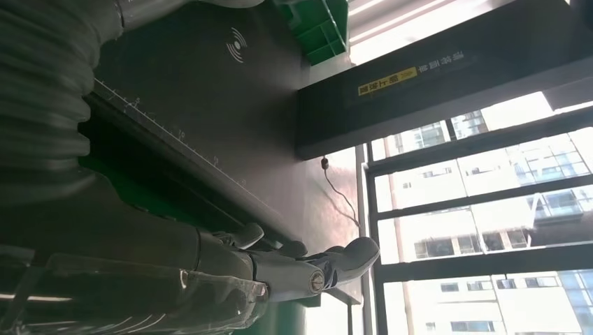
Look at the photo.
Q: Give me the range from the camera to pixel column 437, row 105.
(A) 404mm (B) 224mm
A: (A) 404mm
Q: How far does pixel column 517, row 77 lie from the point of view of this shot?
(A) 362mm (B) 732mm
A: (A) 362mm
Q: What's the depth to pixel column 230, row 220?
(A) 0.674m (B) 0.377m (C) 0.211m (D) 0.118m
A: (B) 0.377m
